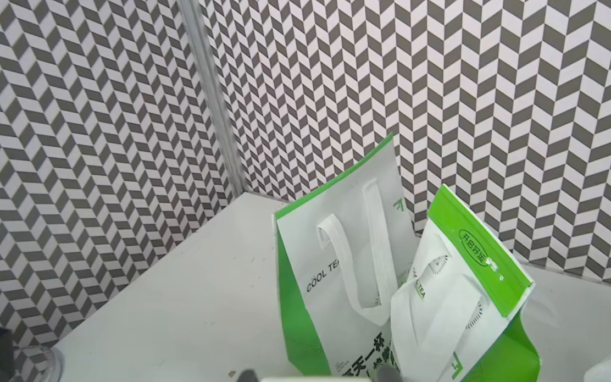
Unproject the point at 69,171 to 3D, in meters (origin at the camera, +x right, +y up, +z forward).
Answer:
(-0.419, 0.033, 0.635)

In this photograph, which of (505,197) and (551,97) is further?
(505,197)

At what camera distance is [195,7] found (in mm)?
743

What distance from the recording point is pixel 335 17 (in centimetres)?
58.9

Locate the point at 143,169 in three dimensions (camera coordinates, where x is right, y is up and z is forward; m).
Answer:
(-0.337, 0.042, 0.754)

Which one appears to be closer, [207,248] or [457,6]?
[457,6]

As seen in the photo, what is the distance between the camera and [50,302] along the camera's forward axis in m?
0.657

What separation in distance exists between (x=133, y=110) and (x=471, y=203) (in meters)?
0.639

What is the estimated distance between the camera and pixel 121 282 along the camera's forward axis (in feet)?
2.506

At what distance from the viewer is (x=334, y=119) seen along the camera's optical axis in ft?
2.269

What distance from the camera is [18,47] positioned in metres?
0.537

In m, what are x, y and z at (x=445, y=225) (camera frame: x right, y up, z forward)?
(0.124, -0.028, 0.331)

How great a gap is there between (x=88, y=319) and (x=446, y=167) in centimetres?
67.4

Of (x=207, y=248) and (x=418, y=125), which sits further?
(x=207, y=248)

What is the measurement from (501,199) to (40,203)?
0.753 m

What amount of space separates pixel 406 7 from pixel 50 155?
615 millimetres

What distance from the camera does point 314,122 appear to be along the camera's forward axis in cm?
72.2

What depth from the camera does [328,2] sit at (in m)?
0.584

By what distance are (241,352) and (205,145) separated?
1.574 feet

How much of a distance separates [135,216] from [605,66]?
0.800 meters

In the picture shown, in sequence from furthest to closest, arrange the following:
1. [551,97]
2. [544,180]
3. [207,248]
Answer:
1. [207,248]
2. [544,180]
3. [551,97]

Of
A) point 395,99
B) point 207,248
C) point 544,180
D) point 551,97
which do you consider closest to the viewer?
point 551,97

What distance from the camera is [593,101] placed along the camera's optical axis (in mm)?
460
